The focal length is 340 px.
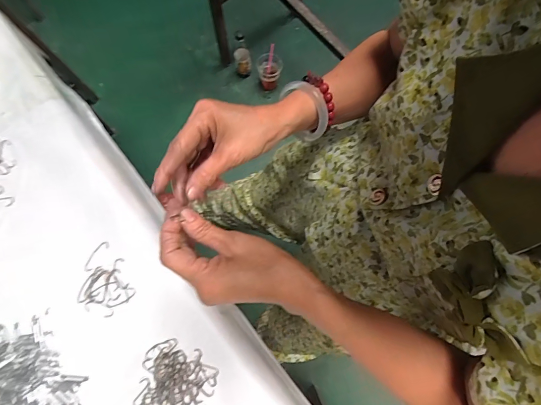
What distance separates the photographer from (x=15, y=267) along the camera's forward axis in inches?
17.61

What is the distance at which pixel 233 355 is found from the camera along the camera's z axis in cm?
42.0

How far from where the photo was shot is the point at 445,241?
26.7cm

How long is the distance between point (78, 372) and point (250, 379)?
20.7 centimetres

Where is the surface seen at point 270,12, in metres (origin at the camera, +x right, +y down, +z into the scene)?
(0.002, -0.808, 1.465)

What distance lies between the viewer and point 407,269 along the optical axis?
32.4 cm

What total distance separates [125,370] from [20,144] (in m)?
0.334

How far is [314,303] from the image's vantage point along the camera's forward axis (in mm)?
289

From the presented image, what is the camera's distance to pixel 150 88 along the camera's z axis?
1373 mm

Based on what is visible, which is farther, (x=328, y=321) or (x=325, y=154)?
(x=325, y=154)

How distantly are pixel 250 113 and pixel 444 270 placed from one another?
20.9cm

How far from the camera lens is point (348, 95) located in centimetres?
37.4

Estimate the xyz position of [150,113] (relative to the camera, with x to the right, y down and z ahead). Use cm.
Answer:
(-47.6, -35.6, 138.8)

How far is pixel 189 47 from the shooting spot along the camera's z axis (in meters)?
1.481

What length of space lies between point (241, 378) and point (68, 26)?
145.9 cm

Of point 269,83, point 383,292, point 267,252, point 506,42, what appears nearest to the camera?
point 506,42

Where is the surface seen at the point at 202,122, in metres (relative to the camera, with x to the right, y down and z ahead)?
(-0.057, -0.068, 0.294)

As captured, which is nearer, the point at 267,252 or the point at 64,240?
the point at 267,252

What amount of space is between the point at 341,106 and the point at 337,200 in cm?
11.1

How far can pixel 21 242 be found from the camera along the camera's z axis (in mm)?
455

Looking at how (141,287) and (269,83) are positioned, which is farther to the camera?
(269,83)

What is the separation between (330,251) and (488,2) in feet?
0.965

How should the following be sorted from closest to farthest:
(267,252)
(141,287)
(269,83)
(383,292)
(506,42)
(506,42), (267,252), (383,292), (141,287), (269,83)
